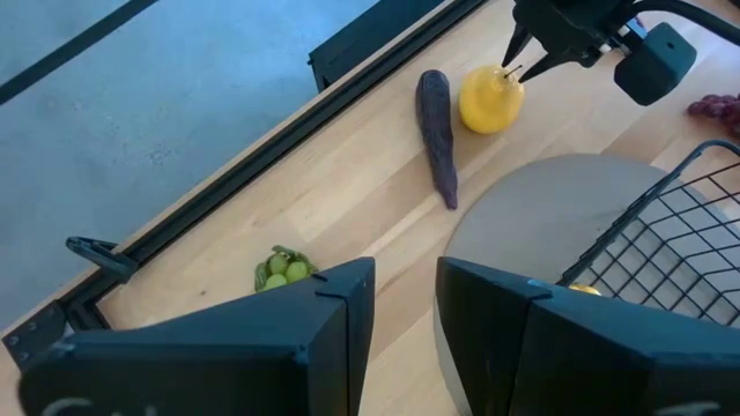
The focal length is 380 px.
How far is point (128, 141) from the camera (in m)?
1.34
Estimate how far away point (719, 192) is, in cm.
43.9
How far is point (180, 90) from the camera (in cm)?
138.9
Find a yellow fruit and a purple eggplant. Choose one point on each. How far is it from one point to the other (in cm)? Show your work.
Yellow fruit: at (491, 91), depth ~ 39.2 cm
Purple eggplant: at (433, 88), depth ~ 43.2 cm
Difference across the image ~ 5.8 cm
Depth difference = 43.2 - 39.2 = 4.0 cm
Total distance = sqrt(difference across the image**2 + depth difference**2) = sqrt(5.8**2 + 4.0**2) = 7.0 cm
